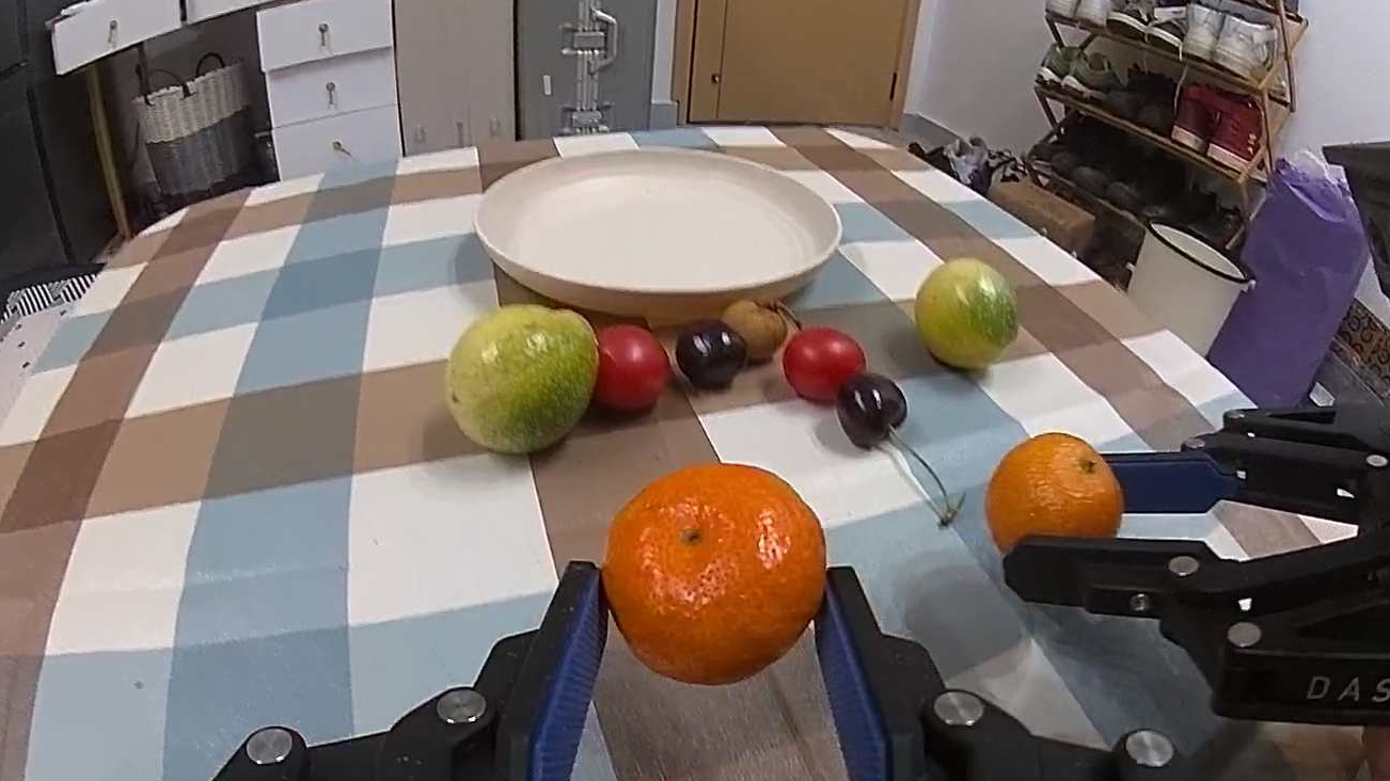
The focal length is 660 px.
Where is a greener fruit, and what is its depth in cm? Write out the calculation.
Location: (522, 371)
Endpoints: (507, 452), (533, 305)
Size in pixels = √((533 - 507)² + (452 - 305)²) = 149 px
Real size ≈ 4.8 cm
Depth = focal length · real size / size in pixels = 660 · 4.8 / 149 = 21.3 cm
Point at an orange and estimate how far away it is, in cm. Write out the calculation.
Location: (717, 559)
Endpoints: (602, 574), (824, 574)
Size in pixels = 824 - 602 = 222 px
Real size ≈ 3.9 cm
Depth = focal length · real size / size in pixels = 660 · 3.9 / 222 = 11.6 cm
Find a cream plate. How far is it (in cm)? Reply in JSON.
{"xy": [659, 232], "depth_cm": 36.5}
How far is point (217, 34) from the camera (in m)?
1.319
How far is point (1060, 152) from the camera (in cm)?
149.3
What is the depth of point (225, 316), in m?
0.281
